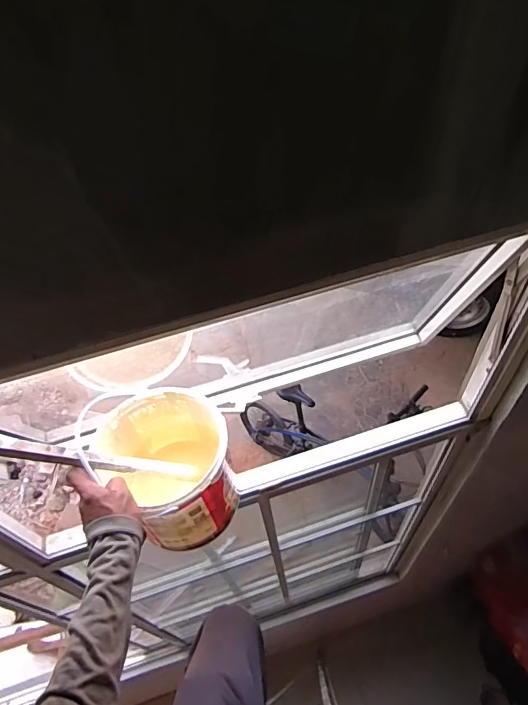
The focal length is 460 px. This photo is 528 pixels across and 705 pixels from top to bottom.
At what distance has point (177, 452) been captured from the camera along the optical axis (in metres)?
0.796

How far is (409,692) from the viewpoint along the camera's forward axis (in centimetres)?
214.8

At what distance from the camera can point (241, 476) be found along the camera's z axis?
77.2 centimetres

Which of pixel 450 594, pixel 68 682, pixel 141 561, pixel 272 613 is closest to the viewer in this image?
pixel 68 682

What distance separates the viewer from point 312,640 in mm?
2072

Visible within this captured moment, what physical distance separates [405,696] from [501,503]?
116.8 cm

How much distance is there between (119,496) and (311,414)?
7.650ft

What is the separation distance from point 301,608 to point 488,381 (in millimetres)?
1237

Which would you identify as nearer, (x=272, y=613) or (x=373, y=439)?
(x=373, y=439)

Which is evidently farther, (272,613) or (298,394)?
(298,394)

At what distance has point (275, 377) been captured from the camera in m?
0.846

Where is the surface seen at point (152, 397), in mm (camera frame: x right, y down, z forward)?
(-163, 66, 680)

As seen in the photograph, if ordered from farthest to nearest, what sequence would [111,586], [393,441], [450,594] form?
1. [450,594]
2. [393,441]
3. [111,586]

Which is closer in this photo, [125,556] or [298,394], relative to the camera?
[125,556]

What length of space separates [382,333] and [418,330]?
64 millimetres

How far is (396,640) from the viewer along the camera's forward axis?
224.3cm

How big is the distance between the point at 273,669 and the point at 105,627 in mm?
1937

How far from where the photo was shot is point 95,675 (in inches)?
16.90

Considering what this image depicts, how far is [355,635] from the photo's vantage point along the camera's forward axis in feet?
7.733

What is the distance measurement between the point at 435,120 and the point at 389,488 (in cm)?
230.3

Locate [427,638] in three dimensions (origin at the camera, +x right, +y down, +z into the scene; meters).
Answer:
(0.757, 1.323, 2.145)

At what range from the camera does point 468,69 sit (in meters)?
0.309

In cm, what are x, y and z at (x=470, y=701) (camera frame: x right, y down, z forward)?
(86.6, 146.4, 194.8)
